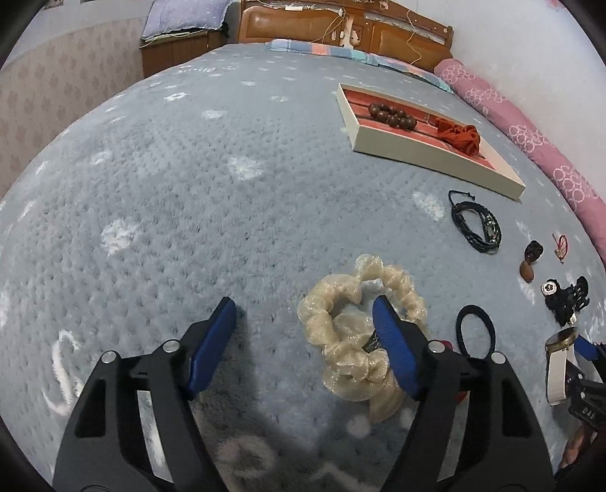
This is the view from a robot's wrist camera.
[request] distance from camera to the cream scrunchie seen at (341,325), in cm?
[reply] 11.3 cm.
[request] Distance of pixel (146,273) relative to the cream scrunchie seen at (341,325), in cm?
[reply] 11.9 cm.
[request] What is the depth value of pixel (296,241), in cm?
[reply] 15.9 cm.
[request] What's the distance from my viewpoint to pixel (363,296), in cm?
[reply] 13.1 cm.
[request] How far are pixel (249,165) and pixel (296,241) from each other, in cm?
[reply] 9.6 cm.
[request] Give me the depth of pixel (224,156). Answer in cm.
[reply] 21.0 cm.
